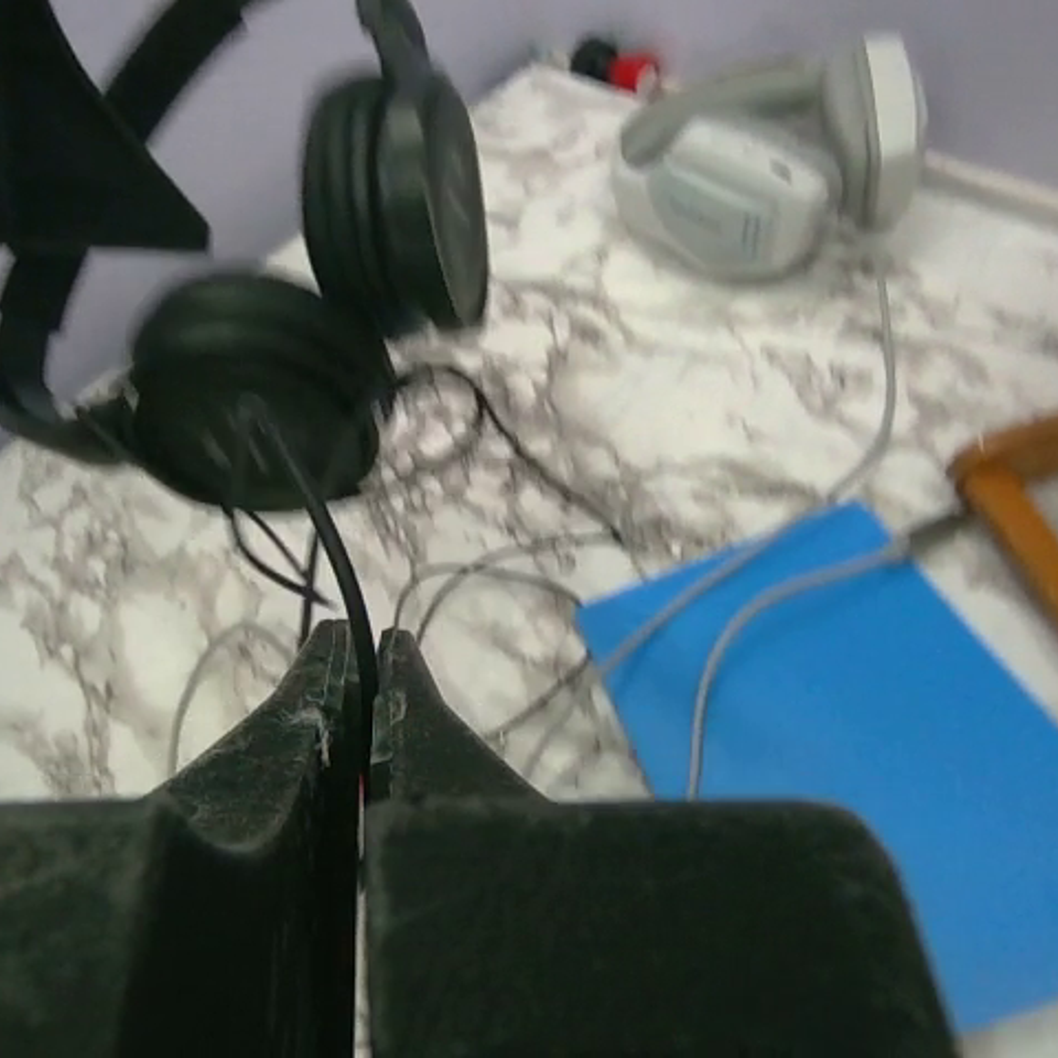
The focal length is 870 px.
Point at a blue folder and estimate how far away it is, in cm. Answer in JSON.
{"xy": [860, 699], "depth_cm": 37.8}
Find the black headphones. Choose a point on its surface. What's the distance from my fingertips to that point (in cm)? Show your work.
Where the fingertips would meet: at (380, 648), depth ~ 14.9 cm
Black headphones: at (234, 342), depth ~ 20.2 cm
Ahead = object depth - fingertip depth = 20.2 - 14.9 = 5.3 cm
Right of the fingertips ~ -3.6 cm
Down from the fingertips ~ -6.4 cm
Total distance = sqrt(ahead**2 + right**2 + down**2) = sqrt(5.3**2 + (-3.6)**2 + (-6.4)**2) = 9.1 cm
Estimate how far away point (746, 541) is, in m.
0.453
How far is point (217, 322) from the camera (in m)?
0.203
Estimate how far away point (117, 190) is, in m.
0.301
